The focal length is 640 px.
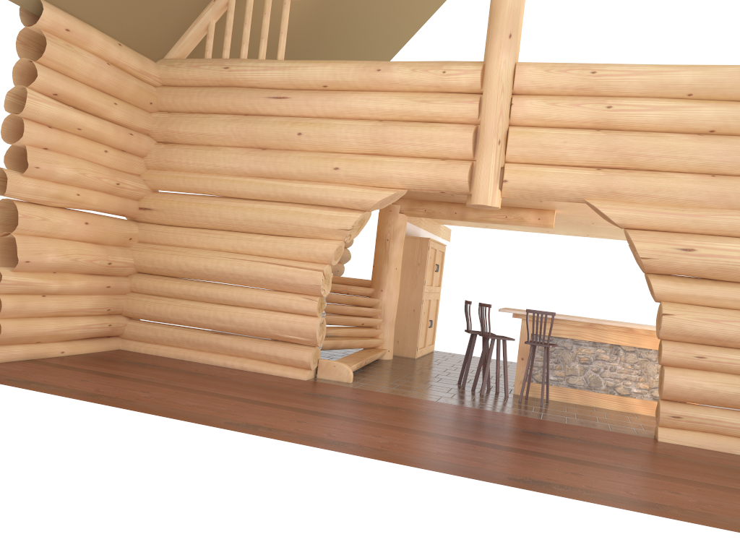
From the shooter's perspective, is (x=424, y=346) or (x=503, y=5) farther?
(x=424, y=346)

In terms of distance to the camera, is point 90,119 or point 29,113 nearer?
point 29,113

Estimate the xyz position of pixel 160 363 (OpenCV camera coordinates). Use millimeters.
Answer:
(-2917, 1190, 8904)

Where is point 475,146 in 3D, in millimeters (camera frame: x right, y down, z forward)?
(1393, -1726, 8432)

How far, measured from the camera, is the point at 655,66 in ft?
25.5

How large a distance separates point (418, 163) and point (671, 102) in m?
3.16

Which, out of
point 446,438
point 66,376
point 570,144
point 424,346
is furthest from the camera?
point 424,346

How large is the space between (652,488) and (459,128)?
16.1 ft

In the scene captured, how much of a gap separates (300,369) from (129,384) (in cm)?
243

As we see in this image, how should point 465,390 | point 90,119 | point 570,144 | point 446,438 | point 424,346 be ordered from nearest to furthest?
point 446,438 → point 570,144 → point 90,119 → point 465,390 → point 424,346

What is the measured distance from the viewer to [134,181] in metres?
9.55

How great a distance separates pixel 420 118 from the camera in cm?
866

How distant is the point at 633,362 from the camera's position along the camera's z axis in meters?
9.27

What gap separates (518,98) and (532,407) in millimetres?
4106

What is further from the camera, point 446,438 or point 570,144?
point 570,144

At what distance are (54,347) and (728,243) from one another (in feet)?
27.8

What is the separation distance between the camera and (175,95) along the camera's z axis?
9681mm

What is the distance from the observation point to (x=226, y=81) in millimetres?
9482

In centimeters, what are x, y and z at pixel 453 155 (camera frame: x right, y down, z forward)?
(110, -162, 846)

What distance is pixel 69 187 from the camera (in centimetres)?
845

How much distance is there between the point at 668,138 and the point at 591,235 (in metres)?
7.62

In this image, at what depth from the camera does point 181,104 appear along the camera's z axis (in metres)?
9.68

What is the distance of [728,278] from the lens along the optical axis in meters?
7.50
